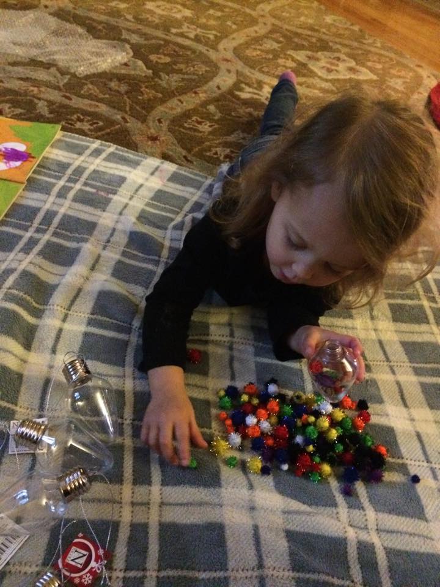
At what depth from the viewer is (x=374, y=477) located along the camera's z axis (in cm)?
68

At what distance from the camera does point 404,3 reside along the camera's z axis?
9.46ft

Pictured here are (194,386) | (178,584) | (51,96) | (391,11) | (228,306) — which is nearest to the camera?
(178,584)

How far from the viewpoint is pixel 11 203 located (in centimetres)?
96

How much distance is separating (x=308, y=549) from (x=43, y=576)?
0.29m

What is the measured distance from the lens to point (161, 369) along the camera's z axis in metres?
0.71

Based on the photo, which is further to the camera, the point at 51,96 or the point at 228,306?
the point at 51,96

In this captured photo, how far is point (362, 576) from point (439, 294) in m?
0.59

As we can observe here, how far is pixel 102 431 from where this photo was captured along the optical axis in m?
0.66

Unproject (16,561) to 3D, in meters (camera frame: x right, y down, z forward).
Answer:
(-0.21, 0.28, 0.53)

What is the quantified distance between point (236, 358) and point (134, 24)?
59.9 inches

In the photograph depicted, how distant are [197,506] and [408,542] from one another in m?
0.26

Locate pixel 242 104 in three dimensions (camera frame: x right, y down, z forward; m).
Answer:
(0.07, -0.56, 1.54)

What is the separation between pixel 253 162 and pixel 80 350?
392 mm

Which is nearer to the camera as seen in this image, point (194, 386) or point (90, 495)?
point (90, 495)

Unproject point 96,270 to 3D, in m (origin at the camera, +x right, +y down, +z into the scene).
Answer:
(-0.21, -0.04, 0.88)

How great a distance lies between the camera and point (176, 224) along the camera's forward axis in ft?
3.32

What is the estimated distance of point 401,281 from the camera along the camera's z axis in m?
0.97

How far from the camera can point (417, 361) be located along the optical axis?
87 centimetres

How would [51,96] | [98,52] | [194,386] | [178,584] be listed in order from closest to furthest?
1. [178,584]
2. [194,386]
3. [51,96]
4. [98,52]

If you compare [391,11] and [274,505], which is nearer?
[274,505]

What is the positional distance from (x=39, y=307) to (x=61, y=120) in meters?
0.68

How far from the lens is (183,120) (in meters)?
1.41
